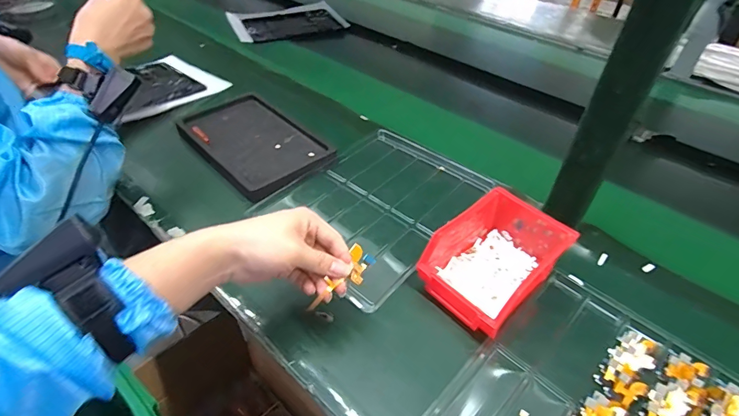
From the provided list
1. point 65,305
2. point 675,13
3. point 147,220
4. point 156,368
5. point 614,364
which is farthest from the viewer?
point 156,368

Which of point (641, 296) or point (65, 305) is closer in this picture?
point (65, 305)

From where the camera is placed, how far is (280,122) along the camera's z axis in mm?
705

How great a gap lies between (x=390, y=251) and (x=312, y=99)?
1.303ft

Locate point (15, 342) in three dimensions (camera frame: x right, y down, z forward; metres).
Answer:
(-0.239, 0.091, 0.276)

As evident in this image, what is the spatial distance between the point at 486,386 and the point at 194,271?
28.6 cm

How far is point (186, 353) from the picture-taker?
2.958 feet

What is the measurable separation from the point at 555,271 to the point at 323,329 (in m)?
0.28

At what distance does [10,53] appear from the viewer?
69.7cm

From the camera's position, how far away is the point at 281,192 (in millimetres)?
573

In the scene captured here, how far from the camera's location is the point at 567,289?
1.541 ft

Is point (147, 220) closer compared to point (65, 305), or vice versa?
point (65, 305)

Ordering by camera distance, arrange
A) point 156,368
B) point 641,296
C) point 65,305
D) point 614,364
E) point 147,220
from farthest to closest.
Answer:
point 156,368
point 147,220
point 641,296
point 614,364
point 65,305

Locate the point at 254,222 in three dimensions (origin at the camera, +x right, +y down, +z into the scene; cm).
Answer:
(-10.7, 1.4, 37.8)

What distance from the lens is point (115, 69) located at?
53.3 cm

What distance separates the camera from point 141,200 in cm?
56.1

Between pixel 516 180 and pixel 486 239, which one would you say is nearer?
pixel 486 239

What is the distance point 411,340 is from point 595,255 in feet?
0.86

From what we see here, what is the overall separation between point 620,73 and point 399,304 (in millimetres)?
323

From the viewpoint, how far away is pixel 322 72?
99.6 centimetres

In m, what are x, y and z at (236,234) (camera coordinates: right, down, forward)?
(-0.118, 0.024, 0.362)

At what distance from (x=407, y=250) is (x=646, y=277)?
28.5 cm

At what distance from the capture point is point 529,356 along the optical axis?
0.41m
